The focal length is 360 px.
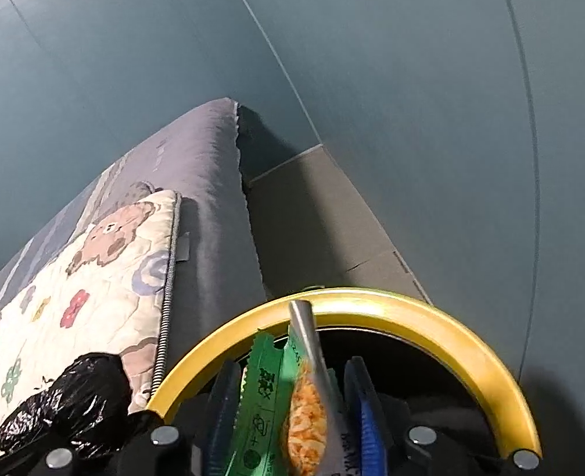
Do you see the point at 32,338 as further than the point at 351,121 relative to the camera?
No

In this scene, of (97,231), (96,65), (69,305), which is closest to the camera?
(69,305)

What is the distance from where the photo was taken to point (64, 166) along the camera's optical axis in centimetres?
152.7

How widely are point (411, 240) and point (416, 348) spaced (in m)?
0.580

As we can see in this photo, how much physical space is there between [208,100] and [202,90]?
58 millimetres

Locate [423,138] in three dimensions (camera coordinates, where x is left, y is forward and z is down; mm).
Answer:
(-151, 385, -118)

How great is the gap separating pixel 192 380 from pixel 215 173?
0.671 metres

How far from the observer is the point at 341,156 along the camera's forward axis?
123.9 centimetres

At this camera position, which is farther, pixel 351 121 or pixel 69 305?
pixel 351 121

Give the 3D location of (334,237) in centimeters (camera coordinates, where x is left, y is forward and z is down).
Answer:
(-13.8, 117.7, -0.4)

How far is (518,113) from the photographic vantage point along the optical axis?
0.183 metres

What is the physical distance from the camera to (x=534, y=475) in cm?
5.6

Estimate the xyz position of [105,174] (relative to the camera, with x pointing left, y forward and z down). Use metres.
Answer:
(0.866, 1.490, -0.315)

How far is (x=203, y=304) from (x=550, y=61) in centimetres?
45.0

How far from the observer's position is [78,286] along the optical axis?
54.7 cm

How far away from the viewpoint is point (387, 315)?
0.215 meters

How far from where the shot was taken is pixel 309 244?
47.72 inches

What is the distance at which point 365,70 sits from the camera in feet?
1.502

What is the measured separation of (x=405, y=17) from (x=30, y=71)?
69.14 inches

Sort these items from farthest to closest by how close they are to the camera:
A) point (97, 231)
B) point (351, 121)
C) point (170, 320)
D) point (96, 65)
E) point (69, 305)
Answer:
point (96, 65)
point (351, 121)
point (97, 231)
point (69, 305)
point (170, 320)

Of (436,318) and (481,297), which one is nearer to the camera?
(436,318)

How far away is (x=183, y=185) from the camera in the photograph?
2.523ft

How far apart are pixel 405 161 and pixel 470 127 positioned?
0.252m
